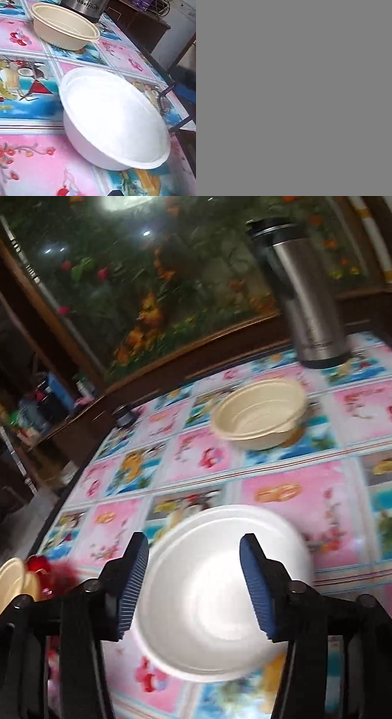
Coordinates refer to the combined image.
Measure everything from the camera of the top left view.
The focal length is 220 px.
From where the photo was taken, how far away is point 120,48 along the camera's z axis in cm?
58.6

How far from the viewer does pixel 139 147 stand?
0.271 meters

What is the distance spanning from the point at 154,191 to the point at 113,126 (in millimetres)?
104

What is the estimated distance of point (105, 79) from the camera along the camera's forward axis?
0.996ft

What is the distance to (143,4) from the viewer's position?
1559 mm

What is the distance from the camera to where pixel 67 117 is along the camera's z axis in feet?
0.716

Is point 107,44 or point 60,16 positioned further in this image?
point 107,44

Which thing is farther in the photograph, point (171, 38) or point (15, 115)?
point (171, 38)

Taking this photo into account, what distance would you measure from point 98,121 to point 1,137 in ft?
0.430

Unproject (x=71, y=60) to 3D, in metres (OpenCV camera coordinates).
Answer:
(-0.046, -0.067, 0.401)

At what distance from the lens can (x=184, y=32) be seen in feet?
5.471

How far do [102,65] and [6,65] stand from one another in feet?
0.673

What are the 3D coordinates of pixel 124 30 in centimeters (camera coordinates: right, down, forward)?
(9.7, -23.4, 75.4)

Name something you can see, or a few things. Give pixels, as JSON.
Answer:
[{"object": "cream disposable bowl", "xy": [65, 25]}]

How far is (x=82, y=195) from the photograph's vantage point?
0.693 ft

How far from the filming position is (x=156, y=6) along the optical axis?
5.406 ft

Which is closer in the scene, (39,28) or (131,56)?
(39,28)

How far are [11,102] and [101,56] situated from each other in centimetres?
27.3
